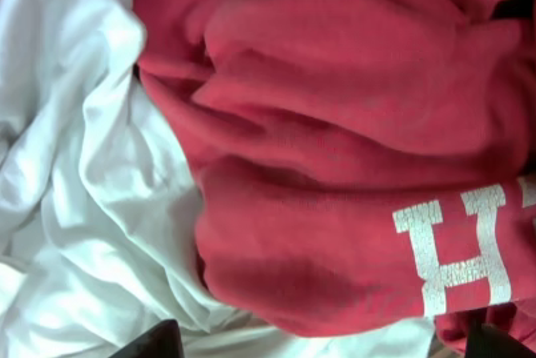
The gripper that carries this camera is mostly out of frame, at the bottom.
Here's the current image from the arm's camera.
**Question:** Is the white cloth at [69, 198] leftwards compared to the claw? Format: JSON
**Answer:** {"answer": true}

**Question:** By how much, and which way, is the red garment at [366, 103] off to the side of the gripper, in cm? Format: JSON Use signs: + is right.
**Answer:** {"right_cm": 1.0}

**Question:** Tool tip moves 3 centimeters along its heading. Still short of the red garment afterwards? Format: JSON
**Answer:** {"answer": true}

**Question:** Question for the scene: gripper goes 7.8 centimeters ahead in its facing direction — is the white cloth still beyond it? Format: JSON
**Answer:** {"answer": true}

